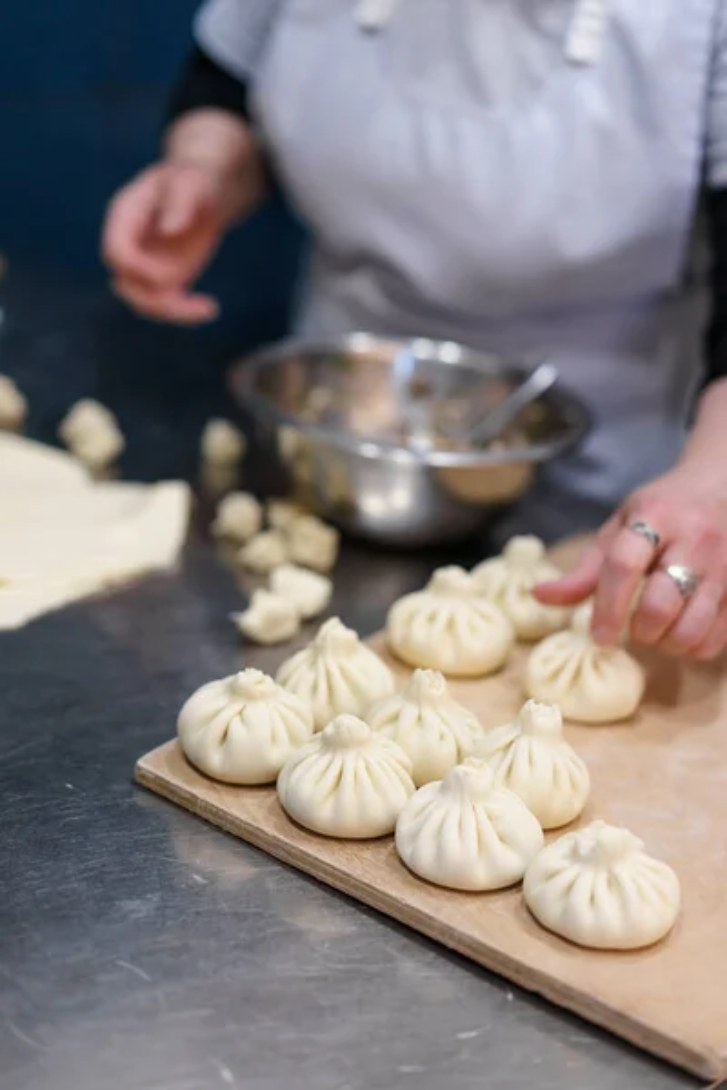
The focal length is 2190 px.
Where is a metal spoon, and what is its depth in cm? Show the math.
Pixel: (511, 406)
Edge pixels: (466, 442), (555, 367)
Apparent size = sqrt((555 - 466)^2 + (442 - 367)^2) = 116 px
Actual size: about 8.5 cm
Distance from the camera = focal length * actual size / apparent size = 2190 * 8.5 / 116 = 160.5 cm
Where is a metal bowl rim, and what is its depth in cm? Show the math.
Pixel: (393, 451)
Edge pixels: (233, 371), (582, 436)
Apparent size = sqrt((582 - 233)^2 + (436 - 371)^2) = 355 px
Actual size: about 25.3 cm
Distance from the camera = focal length * actual size / apparent size = 2190 * 25.3 / 355 = 156.1 cm
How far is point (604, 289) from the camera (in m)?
1.649
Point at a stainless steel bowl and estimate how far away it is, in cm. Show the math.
Pixel: (398, 433)
Edge pixels: (242, 404), (573, 444)
Apparent size = sqrt((573 - 242)^2 + (444 - 404)^2) = 333 px
Actual size: about 24.0 cm
Distance from the camera = focal length * actual size / apparent size = 2190 * 24.0 / 333 = 157.8 cm
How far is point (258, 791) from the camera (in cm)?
126.4
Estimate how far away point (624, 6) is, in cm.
154.8
